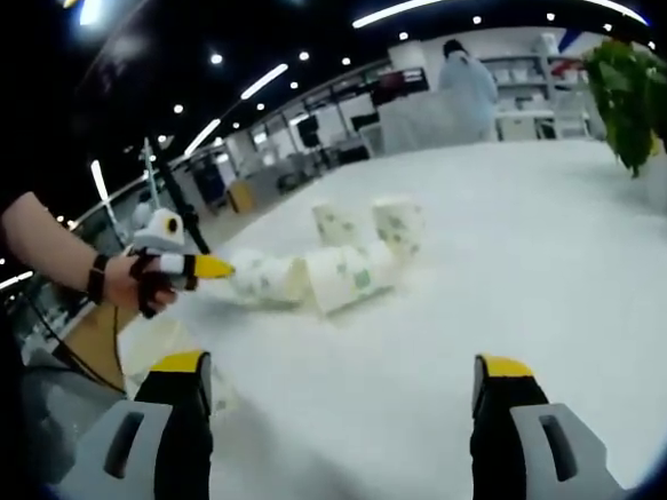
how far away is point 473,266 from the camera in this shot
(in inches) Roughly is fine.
9 inches

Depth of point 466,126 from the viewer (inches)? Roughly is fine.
32 inches

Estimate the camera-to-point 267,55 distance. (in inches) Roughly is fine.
118 inches

